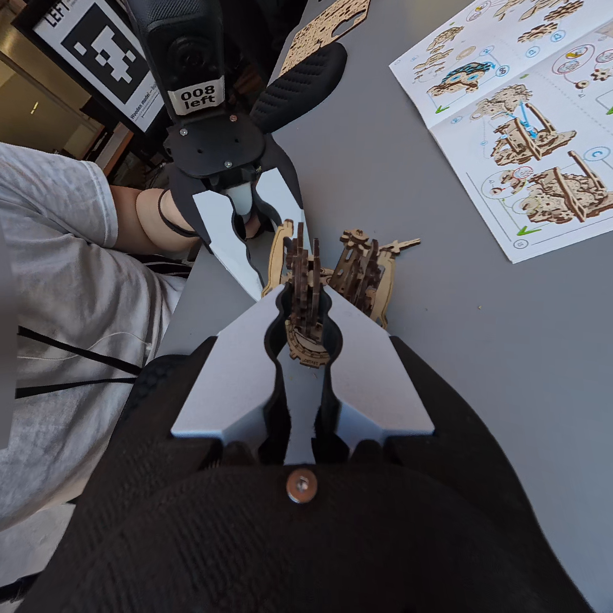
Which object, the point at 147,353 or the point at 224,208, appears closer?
the point at 224,208

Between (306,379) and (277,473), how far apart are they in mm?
138

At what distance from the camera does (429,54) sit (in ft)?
0.878

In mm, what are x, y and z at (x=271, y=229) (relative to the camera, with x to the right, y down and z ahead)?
(-36, -80, 267)

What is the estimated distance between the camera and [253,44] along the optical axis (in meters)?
1.003

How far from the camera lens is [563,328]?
12.3 cm

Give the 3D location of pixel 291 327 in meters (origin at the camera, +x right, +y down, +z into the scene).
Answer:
(-0.010, 0.013, 0.161)

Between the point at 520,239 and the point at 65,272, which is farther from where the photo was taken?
the point at 65,272

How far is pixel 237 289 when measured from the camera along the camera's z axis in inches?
11.22

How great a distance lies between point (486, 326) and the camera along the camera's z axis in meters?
0.140

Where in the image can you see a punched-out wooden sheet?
(325, 30)

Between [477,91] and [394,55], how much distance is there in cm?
16.1

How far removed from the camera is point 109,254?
370 mm

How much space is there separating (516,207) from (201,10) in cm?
20.1

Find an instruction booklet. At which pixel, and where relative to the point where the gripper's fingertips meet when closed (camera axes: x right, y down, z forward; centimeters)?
(497, 149), offset (13.4, -9.6, 2.6)

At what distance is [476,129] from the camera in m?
0.193

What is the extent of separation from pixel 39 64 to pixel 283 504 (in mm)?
6082

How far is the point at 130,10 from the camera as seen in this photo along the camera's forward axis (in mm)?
121

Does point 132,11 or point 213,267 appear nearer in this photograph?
point 132,11
